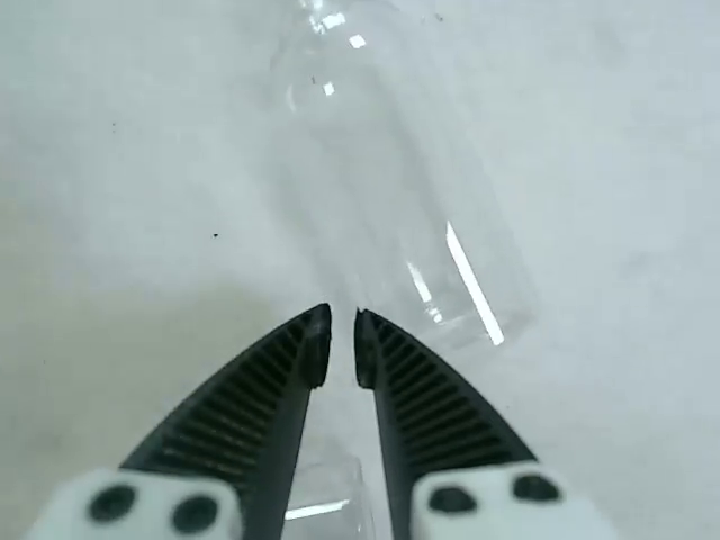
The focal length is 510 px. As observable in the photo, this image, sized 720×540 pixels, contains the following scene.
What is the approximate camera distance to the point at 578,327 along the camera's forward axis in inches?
6.62

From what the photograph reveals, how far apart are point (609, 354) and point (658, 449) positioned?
0.121 feet

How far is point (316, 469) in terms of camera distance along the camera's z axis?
6.51 inches

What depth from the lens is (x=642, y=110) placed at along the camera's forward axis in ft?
0.548

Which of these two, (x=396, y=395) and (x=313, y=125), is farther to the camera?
(x=313, y=125)

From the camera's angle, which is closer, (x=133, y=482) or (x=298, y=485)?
(x=133, y=482)

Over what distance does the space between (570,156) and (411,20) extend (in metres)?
0.067

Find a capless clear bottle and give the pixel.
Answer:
[411, 204]

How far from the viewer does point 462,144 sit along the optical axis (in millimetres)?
163

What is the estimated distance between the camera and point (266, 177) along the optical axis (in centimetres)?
16.0

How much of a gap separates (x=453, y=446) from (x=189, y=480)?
44 mm

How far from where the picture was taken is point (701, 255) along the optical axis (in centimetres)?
17.0

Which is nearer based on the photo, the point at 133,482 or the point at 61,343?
the point at 133,482

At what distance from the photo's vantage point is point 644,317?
169 mm

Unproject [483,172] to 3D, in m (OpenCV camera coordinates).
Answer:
(0.037, -0.032, 0.164)

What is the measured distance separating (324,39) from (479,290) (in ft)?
0.307

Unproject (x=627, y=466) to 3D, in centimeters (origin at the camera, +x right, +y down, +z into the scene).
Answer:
(8.6, 6.6, 17.1)

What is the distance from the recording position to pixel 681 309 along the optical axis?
170 mm
